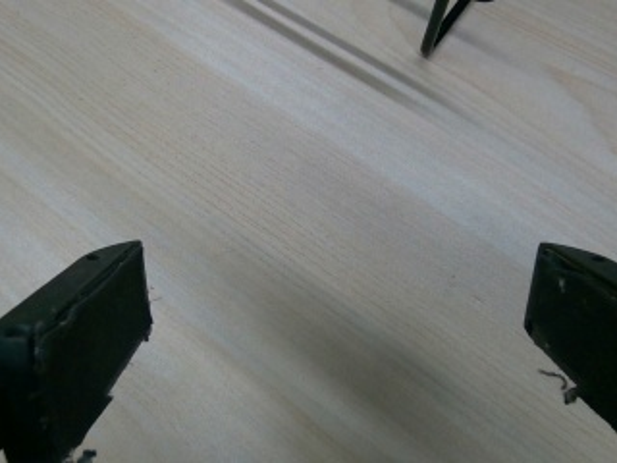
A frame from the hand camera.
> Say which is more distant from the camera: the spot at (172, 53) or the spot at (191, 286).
spot at (172, 53)
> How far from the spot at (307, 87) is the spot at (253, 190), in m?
0.045
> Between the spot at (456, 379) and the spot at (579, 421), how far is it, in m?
0.038
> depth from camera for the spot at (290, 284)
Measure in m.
0.142
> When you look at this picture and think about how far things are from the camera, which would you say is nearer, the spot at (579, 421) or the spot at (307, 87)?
spot at (579, 421)
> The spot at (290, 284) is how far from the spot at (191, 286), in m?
0.034
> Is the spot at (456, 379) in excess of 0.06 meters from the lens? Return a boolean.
True
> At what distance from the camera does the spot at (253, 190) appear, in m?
0.150
